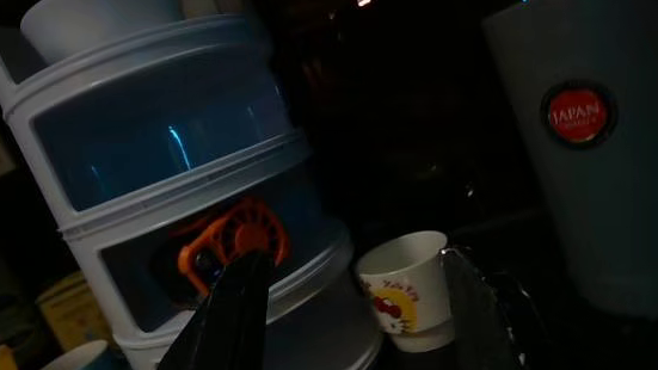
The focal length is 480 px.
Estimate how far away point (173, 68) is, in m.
0.381
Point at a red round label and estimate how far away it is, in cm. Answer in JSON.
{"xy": [579, 116], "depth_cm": 34.3}
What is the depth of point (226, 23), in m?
0.386
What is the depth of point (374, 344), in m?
0.464
